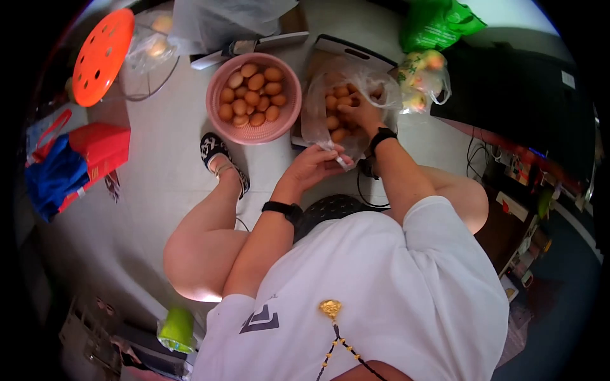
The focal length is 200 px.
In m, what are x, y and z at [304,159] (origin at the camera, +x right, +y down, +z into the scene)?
(-0.015, -0.092, 0.395)

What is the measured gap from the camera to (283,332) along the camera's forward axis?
0.151 metres

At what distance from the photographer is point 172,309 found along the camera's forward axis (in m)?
0.914

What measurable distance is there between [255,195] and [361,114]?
0.470 m

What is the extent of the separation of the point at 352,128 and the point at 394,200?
0.358 m

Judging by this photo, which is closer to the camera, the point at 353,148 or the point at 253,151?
the point at 353,148

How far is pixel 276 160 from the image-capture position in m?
0.662

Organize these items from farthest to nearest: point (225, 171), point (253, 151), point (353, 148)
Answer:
point (253, 151)
point (225, 171)
point (353, 148)

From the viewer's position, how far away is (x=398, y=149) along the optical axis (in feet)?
1.163

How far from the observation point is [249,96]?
1.570 ft

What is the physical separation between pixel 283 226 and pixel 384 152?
246 millimetres

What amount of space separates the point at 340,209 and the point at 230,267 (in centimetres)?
46.3

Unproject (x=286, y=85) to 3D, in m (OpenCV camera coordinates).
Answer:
(-0.076, -0.358, 0.508)

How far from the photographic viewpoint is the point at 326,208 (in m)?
0.694

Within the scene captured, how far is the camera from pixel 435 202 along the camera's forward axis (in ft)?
0.846

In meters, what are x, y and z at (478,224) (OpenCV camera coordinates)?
(0.349, 0.042, 0.296)

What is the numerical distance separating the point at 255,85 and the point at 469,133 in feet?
3.222

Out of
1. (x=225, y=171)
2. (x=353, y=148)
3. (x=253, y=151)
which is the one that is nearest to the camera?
(x=353, y=148)

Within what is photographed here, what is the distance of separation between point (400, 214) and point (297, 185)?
0.211 metres

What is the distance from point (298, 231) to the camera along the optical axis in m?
0.398

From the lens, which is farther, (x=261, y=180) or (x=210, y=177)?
(x=261, y=180)

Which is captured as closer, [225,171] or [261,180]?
[225,171]

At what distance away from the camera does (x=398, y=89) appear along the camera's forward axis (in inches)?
14.50
